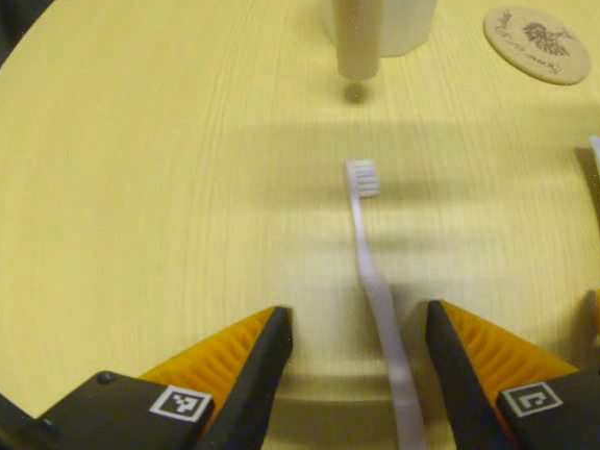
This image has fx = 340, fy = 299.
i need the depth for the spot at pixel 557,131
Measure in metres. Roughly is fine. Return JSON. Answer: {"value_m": 0.16}
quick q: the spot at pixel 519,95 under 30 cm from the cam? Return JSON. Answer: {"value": true}
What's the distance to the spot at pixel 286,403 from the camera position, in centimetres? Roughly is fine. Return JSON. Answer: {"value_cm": 16}
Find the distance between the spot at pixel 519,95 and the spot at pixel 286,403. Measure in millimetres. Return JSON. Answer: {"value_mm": 262}
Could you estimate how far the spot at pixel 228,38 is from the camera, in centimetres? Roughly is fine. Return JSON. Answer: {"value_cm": 23}
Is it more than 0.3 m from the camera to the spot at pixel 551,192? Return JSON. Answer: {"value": false}
